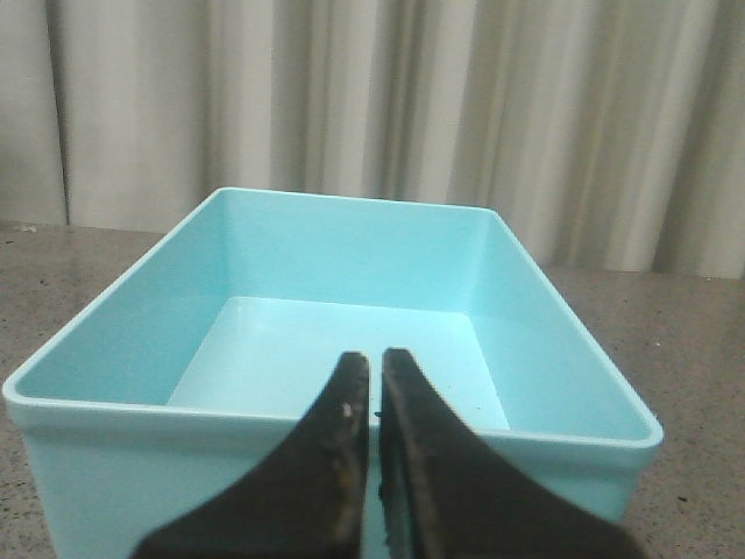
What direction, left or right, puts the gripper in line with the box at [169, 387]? My answer: left.
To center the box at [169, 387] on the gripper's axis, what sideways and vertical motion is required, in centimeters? The gripper should go 12.8 cm left and 13.7 cm down.
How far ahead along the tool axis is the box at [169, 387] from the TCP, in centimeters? Roughly 22.3 cm ahead of the tips.
